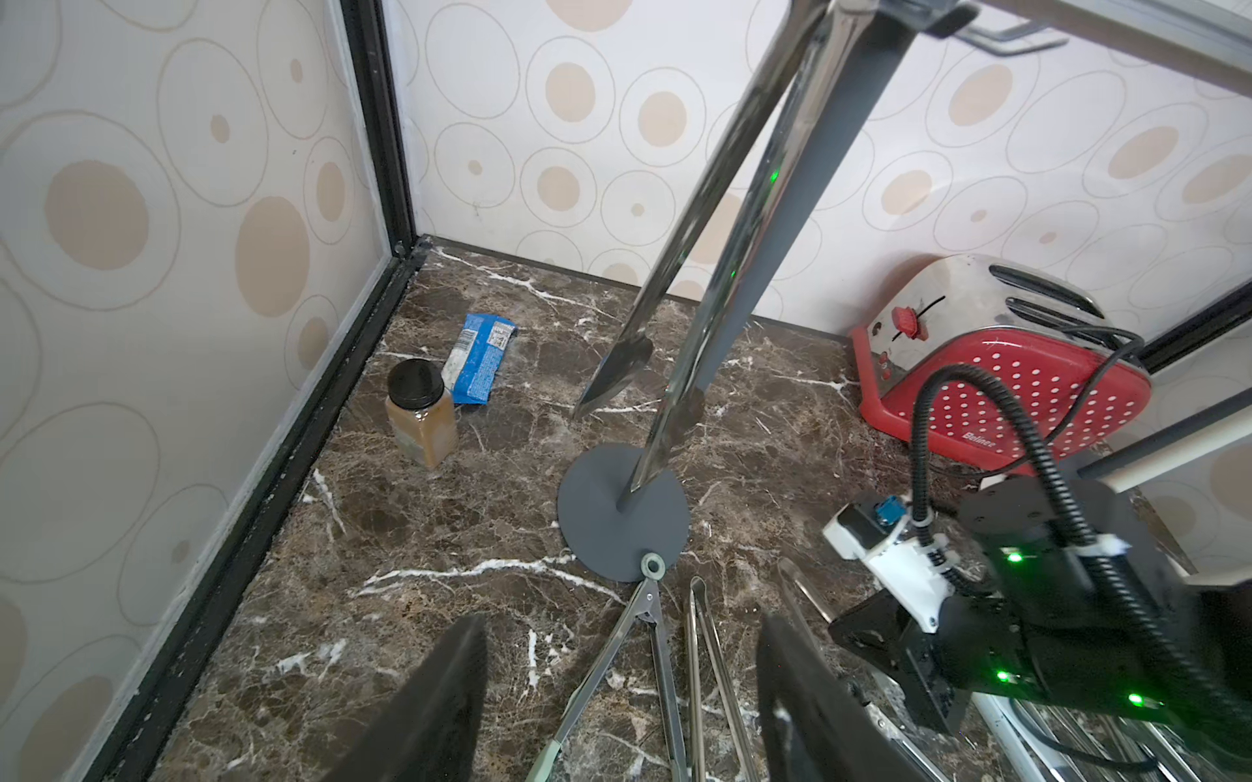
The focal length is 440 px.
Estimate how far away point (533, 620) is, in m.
0.376
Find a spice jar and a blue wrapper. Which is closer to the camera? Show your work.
Spice jar: at (419, 400), depth ≈ 35.5 cm
Blue wrapper: at (471, 365), depth ≈ 49.6 cm
Comparison: 35.5 < 49.6
Closer: spice jar
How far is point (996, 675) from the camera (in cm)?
27.8
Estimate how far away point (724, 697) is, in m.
0.374
